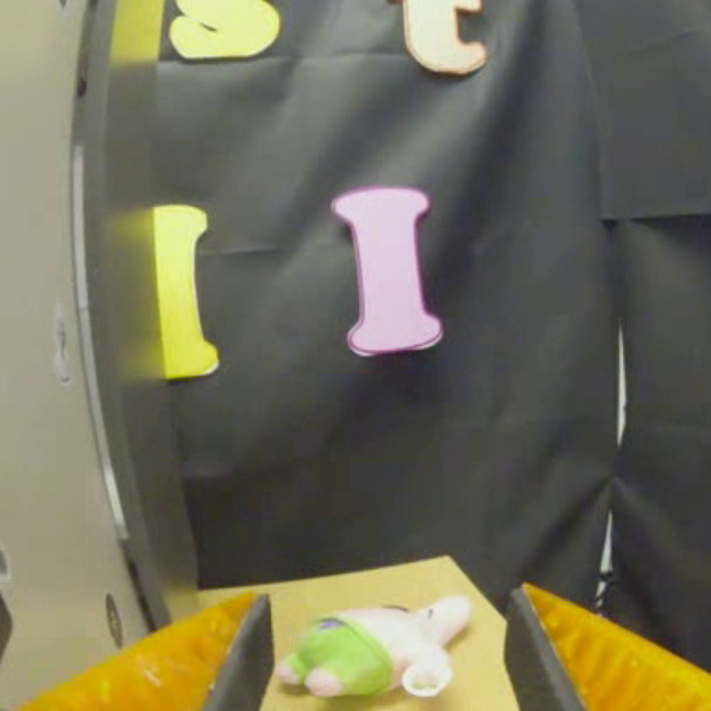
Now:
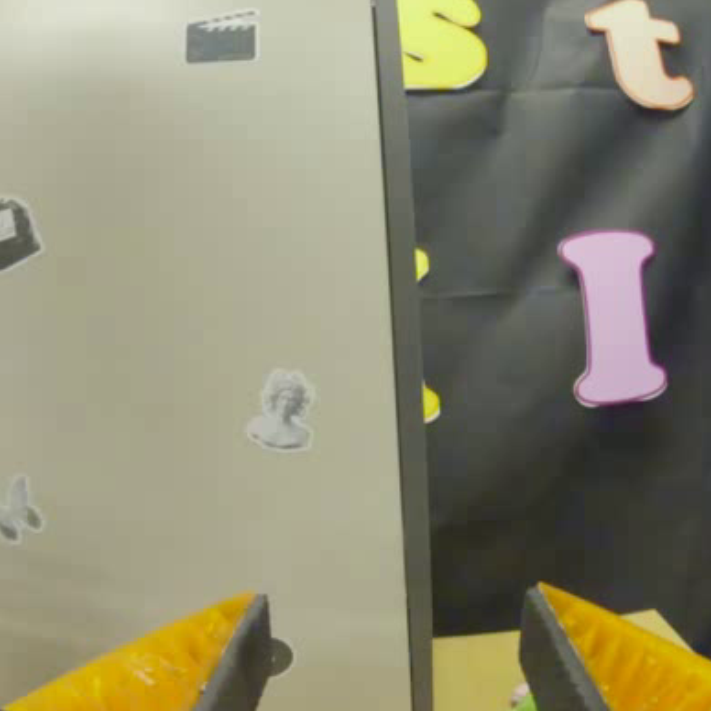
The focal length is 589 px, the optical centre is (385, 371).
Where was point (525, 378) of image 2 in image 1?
[299, 329]
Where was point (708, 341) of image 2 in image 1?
[490, 293]
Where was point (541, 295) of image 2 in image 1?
[316, 250]
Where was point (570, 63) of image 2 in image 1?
[364, 30]
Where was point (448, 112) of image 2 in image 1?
[233, 79]
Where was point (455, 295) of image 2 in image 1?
[231, 252]
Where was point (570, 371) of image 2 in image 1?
[344, 322]
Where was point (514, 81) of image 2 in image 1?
[304, 48]
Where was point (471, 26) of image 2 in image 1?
out of view
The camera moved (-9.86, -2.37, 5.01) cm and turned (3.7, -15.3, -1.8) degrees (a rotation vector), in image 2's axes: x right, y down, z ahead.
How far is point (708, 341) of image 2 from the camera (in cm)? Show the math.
Match in image 1: (490, 293)
Lens distortion: too large to triangulate
Depth by eye ≈ 89.1 cm
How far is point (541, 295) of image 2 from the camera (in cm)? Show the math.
Match in image 1: (316, 250)
Lens distortion: too large to triangulate
Depth by eye ≈ 89.2 cm
